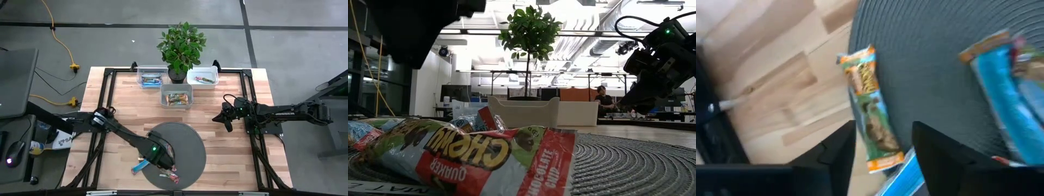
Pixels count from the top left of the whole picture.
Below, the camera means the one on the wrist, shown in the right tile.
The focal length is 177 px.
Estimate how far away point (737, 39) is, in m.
0.252
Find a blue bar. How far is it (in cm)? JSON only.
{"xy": [1005, 93], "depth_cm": 15.0}
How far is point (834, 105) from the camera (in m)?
0.229
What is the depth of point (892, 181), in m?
0.202
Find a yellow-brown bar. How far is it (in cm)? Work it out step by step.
Pixel: (869, 111)
Edges: (854, 53), (889, 168)
Size in the image = sqrt((889 - 854)^2 + (168 - 53)^2) = 120 px
Actual size: about 13.4 cm
Distance from the camera = focal length * actual size / size in the image = 177 * 13.4 / 120 = 19.8 cm
